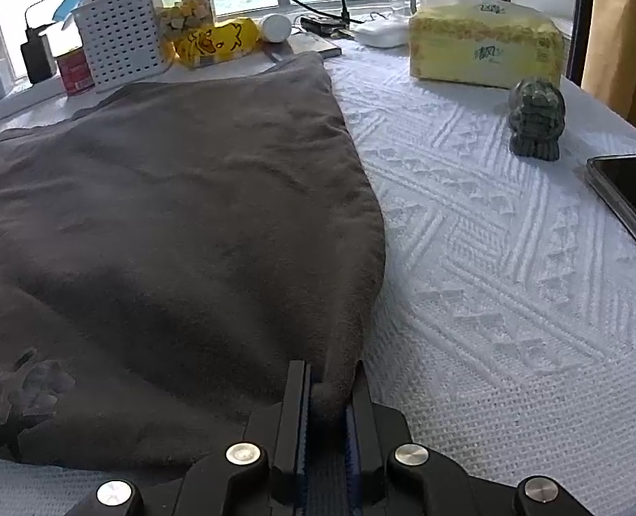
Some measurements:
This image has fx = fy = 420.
Q1. Of the point at 408,4 and the point at 546,136, which lies nearer to the camera?
A1. The point at 546,136.

Q2. The point at 216,149 and the point at 180,450: which one is nearer to the camera?
A2. The point at 180,450.

Q3. How far would I have to move to get from the point at 613,100 to the point at 546,136 in a straight line?
A3. 350 mm.

Q4. Depth-wise, which is further back, the point at 234,241 or the point at 613,100?
A4. The point at 613,100.

